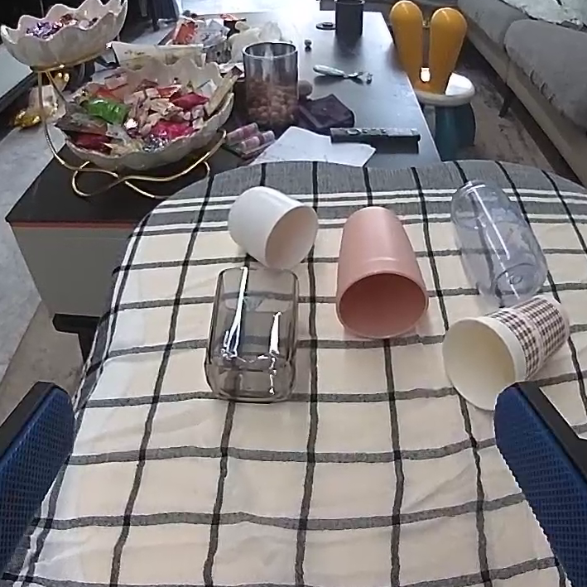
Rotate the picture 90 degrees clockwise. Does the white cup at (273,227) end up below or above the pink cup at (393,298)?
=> above
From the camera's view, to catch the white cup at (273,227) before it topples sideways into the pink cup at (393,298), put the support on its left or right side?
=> right
